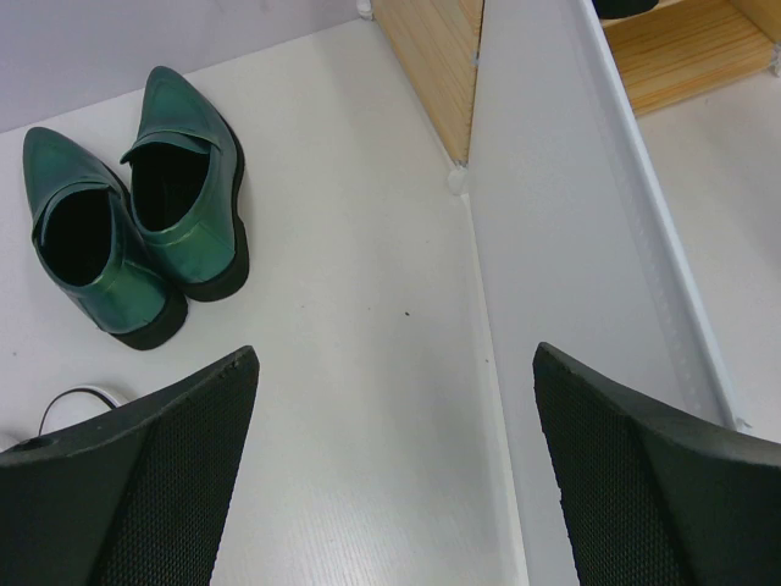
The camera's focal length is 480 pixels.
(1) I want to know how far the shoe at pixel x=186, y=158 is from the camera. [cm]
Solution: ~46.8 cm
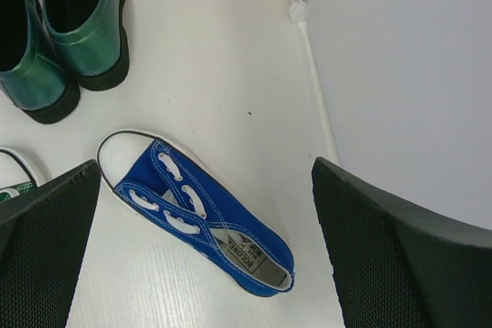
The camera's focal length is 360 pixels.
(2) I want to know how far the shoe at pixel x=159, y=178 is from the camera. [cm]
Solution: ~38.1 cm
